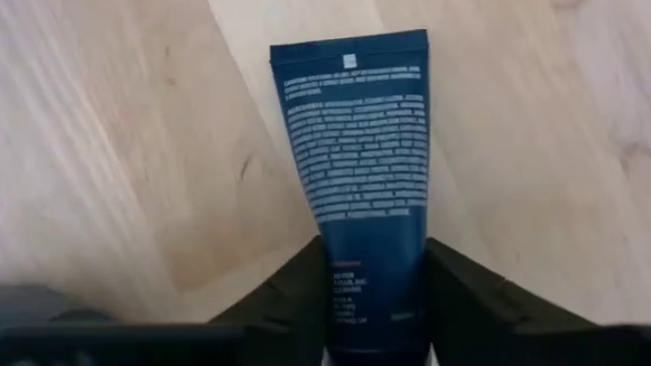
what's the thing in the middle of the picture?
A squeeze tube
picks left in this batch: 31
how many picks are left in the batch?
There are 31 picks left in the batch.
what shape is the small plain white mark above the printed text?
Roughly square
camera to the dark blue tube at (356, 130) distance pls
0.092 meters
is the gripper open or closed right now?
It looks closed around the tube, with a finger on each side.
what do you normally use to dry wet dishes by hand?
A dish towel
